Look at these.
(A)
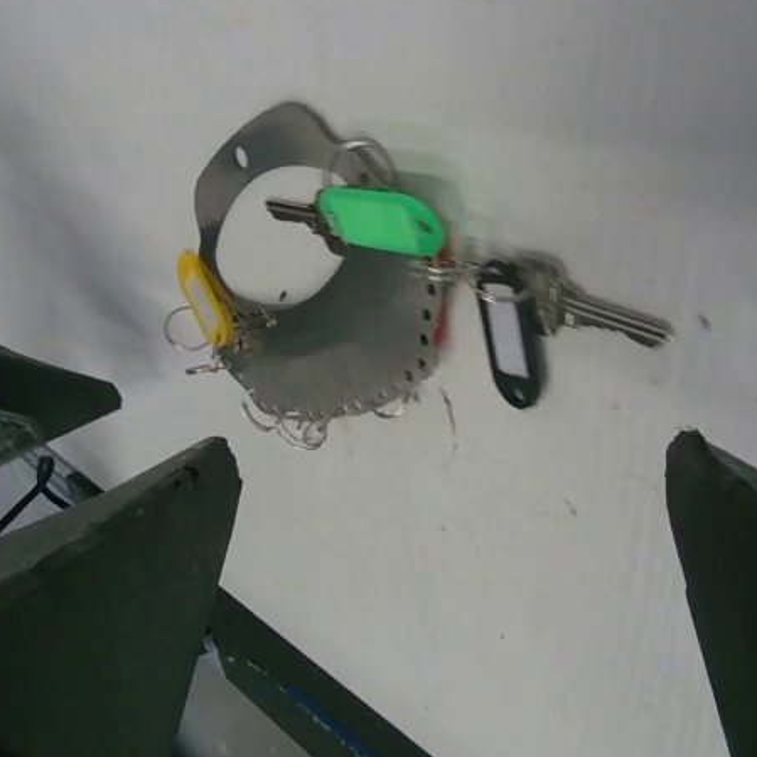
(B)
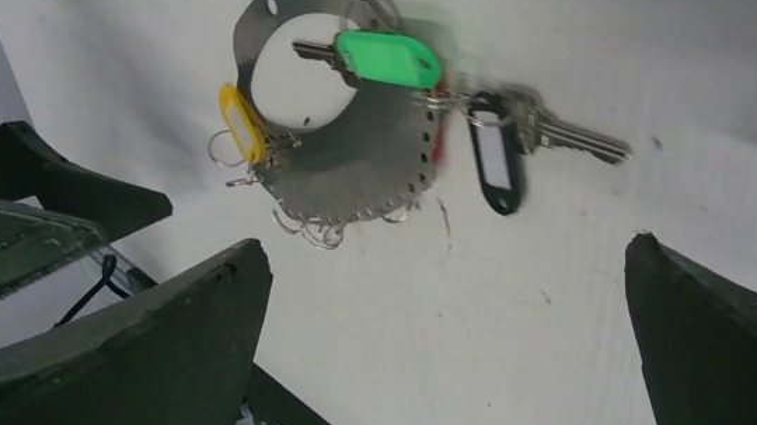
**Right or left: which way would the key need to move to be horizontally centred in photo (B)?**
Left

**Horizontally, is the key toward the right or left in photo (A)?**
Right

